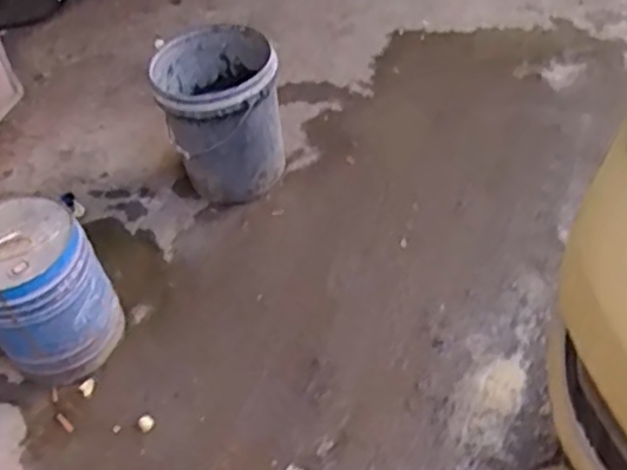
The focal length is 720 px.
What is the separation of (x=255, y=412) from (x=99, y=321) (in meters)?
0.422

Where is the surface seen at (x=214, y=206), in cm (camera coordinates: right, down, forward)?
(-28.4, -8.3, 204.2)

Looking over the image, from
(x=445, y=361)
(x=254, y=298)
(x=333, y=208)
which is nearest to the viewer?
(x=445, y=361)

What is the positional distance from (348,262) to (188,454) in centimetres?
61.4

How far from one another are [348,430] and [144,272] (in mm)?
698

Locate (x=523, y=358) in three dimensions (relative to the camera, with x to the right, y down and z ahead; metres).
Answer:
(0.462, 0.271, 1.589)

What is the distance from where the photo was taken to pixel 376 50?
2461 millimetres

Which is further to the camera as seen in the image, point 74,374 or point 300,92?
point 300,92

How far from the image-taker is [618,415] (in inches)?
30.91

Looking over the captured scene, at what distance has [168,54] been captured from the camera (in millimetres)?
1949

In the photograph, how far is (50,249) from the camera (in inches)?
58.46

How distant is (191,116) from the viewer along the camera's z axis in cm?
180.1

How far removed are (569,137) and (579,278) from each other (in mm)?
1303

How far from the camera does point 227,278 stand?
1.823m

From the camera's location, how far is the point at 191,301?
1.791 meters

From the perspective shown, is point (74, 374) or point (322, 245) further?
point (322, 245)

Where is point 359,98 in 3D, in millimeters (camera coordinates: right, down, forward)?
(147, -436, 2294)

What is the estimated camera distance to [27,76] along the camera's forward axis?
2.649 m

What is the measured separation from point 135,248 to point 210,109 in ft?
1.446

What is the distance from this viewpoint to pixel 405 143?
2108 mm

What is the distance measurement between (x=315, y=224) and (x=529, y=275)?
563mm

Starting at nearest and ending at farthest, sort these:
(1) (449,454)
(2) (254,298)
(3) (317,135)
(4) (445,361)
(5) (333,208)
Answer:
(1) (449,454)
(4) (445,361)
(2) (254,298)
(5) (333,208)
(3) (317,135)

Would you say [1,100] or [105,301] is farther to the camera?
[1,100]
